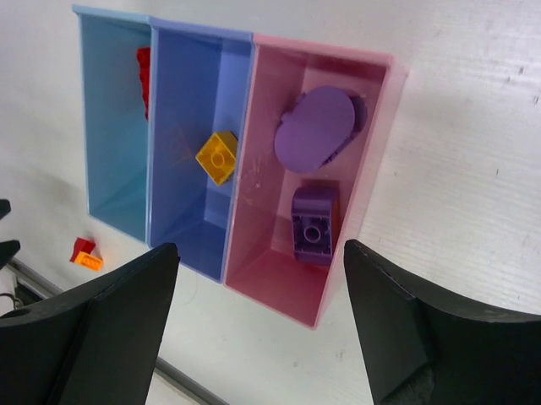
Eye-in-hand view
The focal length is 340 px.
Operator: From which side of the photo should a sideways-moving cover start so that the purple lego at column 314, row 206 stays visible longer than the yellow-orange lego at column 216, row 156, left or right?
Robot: Left.
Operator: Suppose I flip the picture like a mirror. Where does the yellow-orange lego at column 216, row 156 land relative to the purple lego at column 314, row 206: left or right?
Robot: Right.
